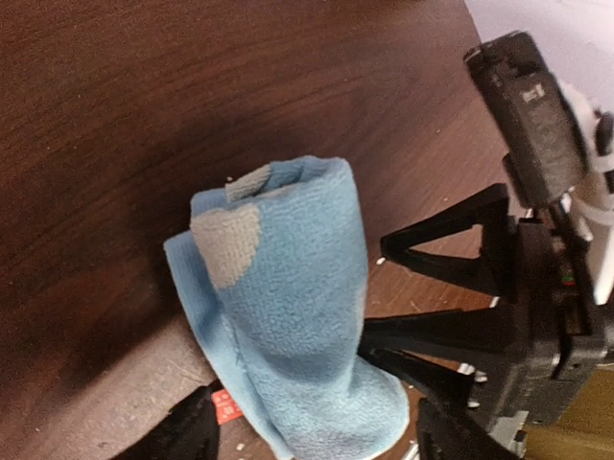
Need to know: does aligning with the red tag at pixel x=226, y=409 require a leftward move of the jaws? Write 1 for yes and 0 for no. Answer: 1
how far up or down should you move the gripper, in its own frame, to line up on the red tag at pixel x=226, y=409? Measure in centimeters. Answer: Down 4.2 centimeters
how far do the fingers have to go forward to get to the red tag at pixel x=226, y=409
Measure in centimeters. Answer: Around 2.6 centimeters
